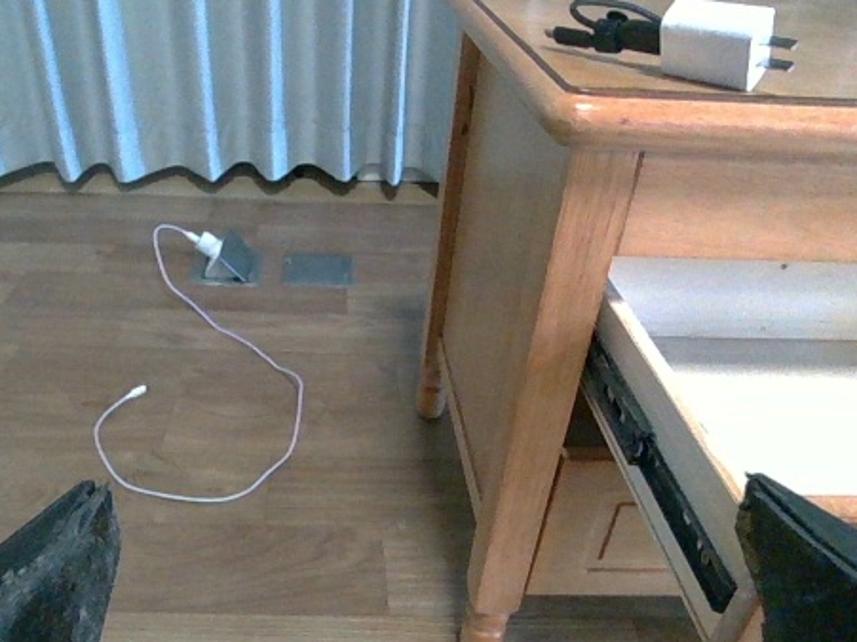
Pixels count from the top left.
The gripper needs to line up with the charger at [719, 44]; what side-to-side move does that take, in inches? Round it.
Right: 7 inches
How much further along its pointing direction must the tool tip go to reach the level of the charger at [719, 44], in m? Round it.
0.32 metres
